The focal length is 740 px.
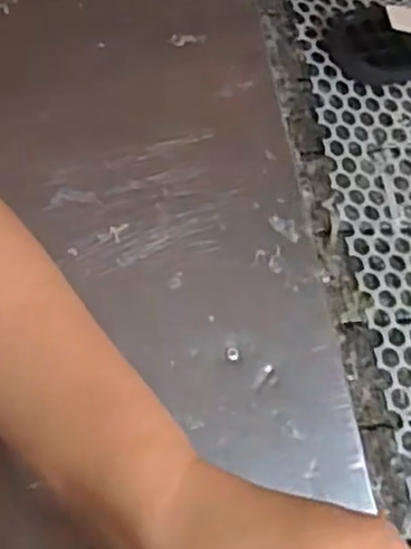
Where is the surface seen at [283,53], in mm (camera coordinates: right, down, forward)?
(62, -177, 581)

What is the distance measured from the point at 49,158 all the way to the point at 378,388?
0.850 ft

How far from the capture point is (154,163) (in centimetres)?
49.2

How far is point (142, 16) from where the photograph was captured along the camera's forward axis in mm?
538

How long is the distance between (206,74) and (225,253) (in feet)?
0.462

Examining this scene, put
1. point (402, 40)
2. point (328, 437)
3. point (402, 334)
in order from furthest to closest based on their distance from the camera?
point (402, 40), point (402, 334), point (328, 437)

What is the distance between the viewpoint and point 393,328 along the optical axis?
0.505 meters

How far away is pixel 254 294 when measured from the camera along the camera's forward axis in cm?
47.0

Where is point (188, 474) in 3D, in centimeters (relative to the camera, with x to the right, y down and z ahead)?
(-0.7, 7.1, 27.3)

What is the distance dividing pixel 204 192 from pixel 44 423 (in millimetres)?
241

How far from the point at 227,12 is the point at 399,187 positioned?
0.610 ft

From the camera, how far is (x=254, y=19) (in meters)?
0.557

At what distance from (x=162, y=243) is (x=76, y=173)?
0.240 ft

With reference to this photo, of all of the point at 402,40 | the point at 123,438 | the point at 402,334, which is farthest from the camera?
the point at 402,40

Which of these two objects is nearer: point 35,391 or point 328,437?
point 35,391

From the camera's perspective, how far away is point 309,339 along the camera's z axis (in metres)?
0.463

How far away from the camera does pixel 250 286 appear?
18.56 inches

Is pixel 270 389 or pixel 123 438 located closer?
pixel 123 438

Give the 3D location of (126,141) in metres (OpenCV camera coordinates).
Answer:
(-0.054, -0.091, 0.495)

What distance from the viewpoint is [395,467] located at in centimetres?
47.3

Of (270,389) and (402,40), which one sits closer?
(270,389)

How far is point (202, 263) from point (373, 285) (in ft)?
0.409

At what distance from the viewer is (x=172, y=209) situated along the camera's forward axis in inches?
19.02
